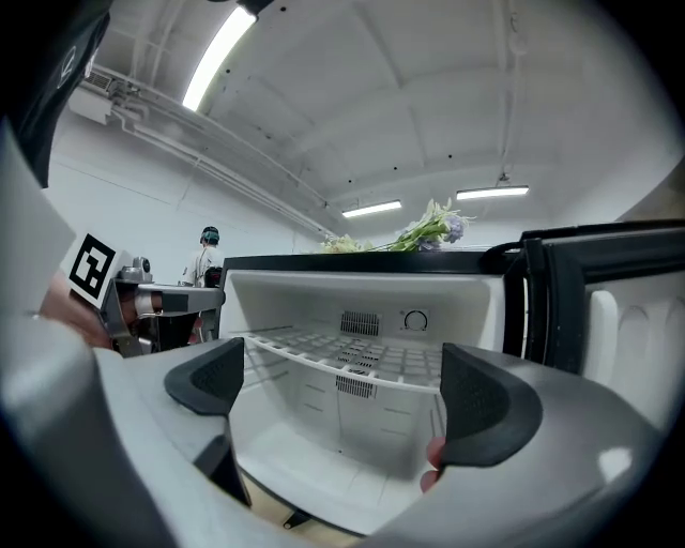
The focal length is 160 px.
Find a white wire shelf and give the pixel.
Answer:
(344,358)

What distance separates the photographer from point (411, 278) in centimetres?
13.7

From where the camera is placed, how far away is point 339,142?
259.5cm

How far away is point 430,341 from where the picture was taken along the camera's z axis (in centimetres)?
29.0

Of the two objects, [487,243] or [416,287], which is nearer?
[416,287]

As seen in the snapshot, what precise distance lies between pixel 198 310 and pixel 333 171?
397.5 centimetres

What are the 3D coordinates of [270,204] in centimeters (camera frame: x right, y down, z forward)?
(-149.9, -136.9, 306.7)

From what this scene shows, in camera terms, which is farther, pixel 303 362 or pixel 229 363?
pixel 303 362

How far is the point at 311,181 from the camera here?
3703 mm

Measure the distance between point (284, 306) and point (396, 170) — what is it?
3.79 meters

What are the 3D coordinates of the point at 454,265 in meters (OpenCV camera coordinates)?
(0.096, -0.004, 0.123)

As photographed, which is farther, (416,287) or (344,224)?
(344,224)

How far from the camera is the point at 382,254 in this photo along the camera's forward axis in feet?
0.49

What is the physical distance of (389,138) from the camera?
7.779ft

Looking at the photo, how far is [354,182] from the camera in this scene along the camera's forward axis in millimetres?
3662

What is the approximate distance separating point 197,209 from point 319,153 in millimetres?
2551

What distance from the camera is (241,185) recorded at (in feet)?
8.19

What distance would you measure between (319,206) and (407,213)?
2389 mm
